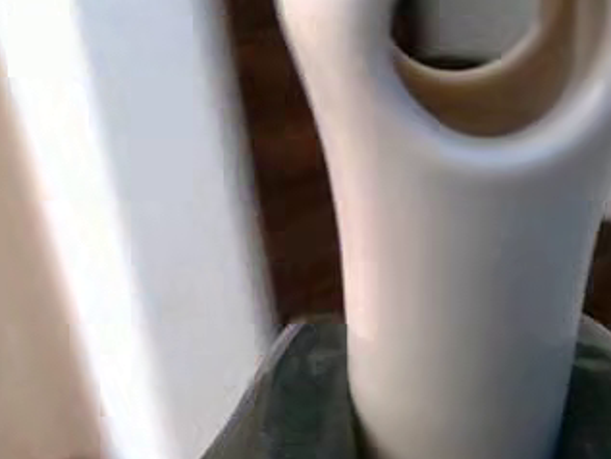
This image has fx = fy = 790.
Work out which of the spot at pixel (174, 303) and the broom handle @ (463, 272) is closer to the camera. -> the broom handle @ (463, 272)
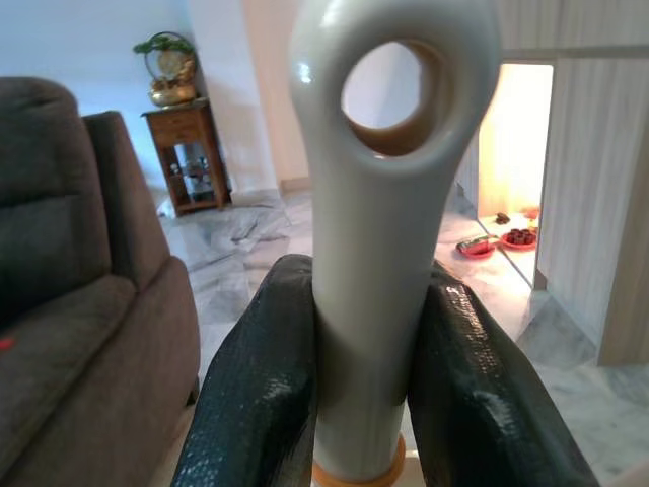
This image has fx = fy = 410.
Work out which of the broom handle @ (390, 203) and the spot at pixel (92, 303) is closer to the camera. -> the broom handle @ (390, 203)
